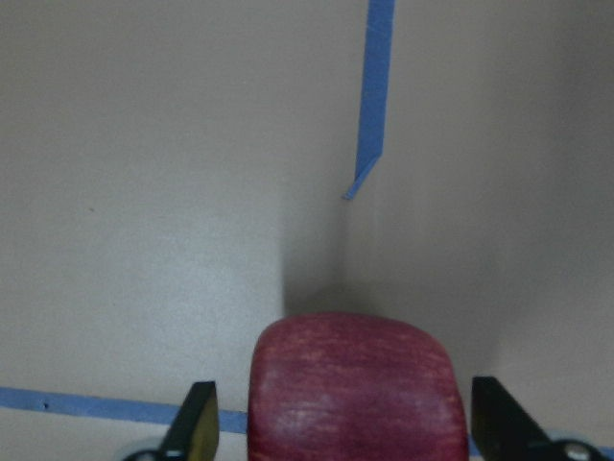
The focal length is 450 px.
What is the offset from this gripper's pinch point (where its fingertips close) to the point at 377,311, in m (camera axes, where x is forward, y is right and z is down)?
(0.022, 0.016, -0.025)

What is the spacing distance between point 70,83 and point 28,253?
2.93 inches

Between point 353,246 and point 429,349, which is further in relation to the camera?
point 353,246

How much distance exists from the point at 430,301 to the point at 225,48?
0.422 ft

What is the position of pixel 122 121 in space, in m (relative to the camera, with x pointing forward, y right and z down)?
(0.181, -0.075, -0.045)

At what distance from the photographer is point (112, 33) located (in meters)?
0.176

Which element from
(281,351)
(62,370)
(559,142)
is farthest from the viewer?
(62,370)

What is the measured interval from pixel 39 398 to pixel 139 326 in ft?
0.197

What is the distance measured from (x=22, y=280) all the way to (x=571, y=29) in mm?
243

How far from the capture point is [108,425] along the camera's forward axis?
0.199 metres

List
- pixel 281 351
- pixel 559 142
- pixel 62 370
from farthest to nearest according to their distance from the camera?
pixel 62 370 → pixel 559 142 → pixel 281 351

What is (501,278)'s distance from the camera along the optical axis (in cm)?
17.6

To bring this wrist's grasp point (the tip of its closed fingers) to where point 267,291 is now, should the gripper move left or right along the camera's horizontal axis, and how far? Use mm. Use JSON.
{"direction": "left", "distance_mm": 29}

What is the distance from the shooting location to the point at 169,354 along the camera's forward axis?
7.59 inches

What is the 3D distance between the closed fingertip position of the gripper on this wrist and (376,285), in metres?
0.044

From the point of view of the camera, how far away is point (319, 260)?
0.182 meters

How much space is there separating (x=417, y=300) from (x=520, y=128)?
0.077 meters

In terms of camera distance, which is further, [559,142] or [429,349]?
[559,142]

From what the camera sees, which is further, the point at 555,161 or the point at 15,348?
the point at 15,348

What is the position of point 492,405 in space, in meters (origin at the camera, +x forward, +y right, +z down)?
(0.129, 0.054, 0.050)

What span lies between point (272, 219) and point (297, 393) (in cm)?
7.6

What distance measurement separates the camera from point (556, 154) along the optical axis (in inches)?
6.63

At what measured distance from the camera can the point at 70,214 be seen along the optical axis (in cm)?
18.8

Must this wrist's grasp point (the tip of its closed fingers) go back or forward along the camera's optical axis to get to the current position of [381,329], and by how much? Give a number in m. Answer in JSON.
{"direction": "back", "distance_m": 0.019}

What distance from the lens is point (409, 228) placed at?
0.580 ft

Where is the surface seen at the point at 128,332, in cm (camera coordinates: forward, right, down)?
(19.3, -7.8, 4.4)

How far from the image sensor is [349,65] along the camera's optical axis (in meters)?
0.171
